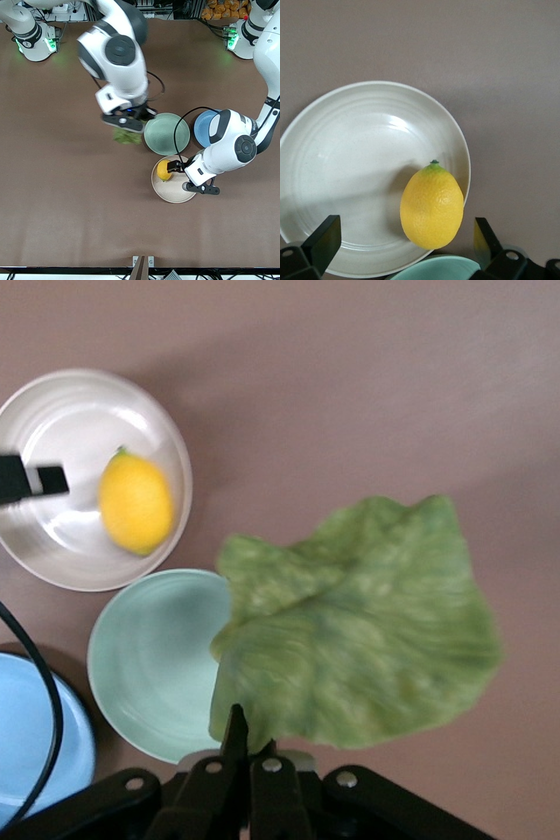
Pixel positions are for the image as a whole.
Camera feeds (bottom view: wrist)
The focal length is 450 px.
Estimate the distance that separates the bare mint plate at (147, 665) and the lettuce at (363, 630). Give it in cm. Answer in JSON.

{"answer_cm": 34.5}

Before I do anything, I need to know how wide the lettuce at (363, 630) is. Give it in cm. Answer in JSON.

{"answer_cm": 9.1}

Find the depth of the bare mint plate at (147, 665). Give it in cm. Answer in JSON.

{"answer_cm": 44.3}

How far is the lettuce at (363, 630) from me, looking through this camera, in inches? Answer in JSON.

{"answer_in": 5.8}

